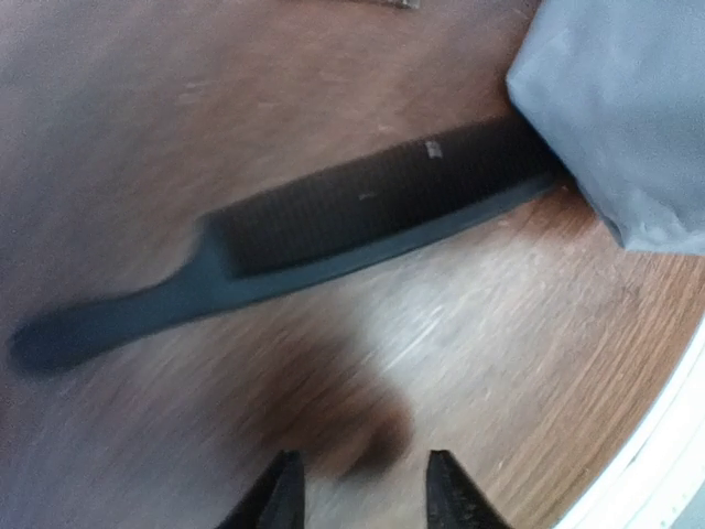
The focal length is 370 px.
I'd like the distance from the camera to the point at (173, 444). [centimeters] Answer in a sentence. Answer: The point at (173, 444) is at a depth of 9.4 cm.
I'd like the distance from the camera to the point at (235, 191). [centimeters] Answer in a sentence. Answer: The point at (235, 191) is at a depth of 9.0 cm.
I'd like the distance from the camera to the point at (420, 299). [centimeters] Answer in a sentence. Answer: The point at (420, 299) is at a depth of 10.3 cm.
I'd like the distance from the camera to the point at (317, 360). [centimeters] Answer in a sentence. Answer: The point at (317, 360) is at a depth of 9.9 cm.
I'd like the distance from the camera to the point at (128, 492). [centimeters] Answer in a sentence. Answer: The point at (128, 492) is at a depth of 9.2 cm.
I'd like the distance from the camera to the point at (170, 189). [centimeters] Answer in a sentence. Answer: The point at (170, 189) is at a depth of 8.7 cm.
